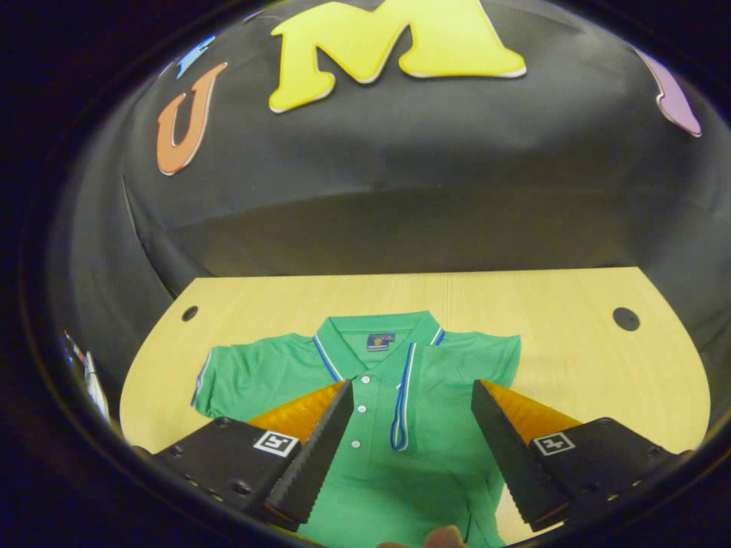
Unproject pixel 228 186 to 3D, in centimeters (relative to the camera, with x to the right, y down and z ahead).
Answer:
(-25.9, -17.9, 36.8)

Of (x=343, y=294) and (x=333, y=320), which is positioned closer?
(x=333, y=320)

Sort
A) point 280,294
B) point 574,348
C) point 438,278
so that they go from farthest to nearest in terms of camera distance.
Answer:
point 280,294 → point 438,278 → point 574,348

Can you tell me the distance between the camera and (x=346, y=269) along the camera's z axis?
452 mm

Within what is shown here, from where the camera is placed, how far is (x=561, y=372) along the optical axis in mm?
199

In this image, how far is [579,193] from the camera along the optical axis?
0.717ft

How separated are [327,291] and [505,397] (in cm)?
37.1

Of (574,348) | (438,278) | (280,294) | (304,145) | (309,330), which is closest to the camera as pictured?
(574,348)

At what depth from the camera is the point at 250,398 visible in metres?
0.27

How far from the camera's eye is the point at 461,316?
1.070 feet

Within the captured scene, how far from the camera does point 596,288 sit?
284 millimetres

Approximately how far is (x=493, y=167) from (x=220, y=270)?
637 mm

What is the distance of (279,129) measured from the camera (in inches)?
11.17

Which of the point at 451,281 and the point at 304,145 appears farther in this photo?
the point at 451,281

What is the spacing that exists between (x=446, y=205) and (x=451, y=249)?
8.9 centimetres

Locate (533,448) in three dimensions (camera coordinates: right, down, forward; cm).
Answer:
(5.6, 7.3, 4.9)

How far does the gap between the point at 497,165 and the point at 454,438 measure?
1.157 feet

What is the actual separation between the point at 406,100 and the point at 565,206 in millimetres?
268

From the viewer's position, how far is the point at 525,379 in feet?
0.70

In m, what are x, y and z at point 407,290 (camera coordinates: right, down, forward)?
(0.070, 0.031, 0.398)

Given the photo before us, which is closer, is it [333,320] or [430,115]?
[430,115]

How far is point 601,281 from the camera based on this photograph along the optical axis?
291 millimetres
